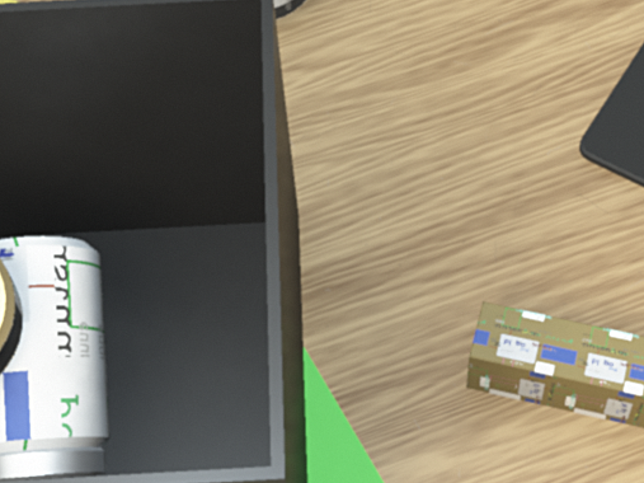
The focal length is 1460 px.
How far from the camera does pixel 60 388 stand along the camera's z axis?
2.464 feet

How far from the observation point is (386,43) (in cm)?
98.9

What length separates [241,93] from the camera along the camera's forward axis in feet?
2.63

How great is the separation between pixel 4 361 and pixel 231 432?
167 mm

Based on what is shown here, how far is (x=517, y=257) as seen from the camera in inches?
35.49

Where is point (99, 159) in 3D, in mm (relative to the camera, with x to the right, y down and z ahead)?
(-129, -47, 851)

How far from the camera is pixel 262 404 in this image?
0.86 m

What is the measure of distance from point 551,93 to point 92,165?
0.31 metres

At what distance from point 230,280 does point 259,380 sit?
0.232ft

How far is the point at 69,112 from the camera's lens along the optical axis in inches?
31.90

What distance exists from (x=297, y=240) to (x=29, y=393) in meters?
0.21

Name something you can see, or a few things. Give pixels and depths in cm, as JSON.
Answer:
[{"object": "jar", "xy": [47, 370], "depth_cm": 75.0}]

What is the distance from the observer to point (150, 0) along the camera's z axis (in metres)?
0.73

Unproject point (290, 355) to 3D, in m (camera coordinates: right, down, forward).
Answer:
(-0.015, 0.055, 0.708)

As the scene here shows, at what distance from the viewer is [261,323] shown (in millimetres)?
884
